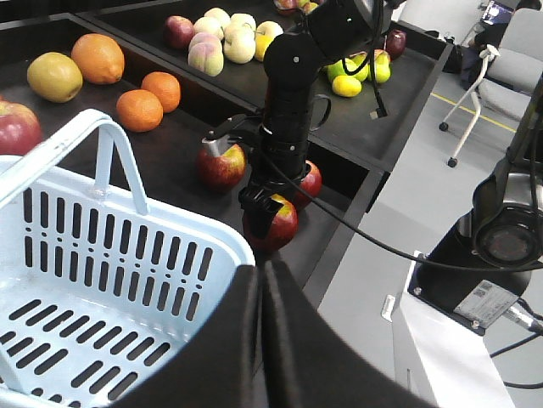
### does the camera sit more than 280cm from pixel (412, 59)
No

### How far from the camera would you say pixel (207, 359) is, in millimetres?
73mm

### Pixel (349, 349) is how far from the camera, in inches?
3.0in

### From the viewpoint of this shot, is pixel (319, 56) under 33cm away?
No

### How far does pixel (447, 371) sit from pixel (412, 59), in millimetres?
1391mm

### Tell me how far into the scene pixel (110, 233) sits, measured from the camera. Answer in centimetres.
43.7cm

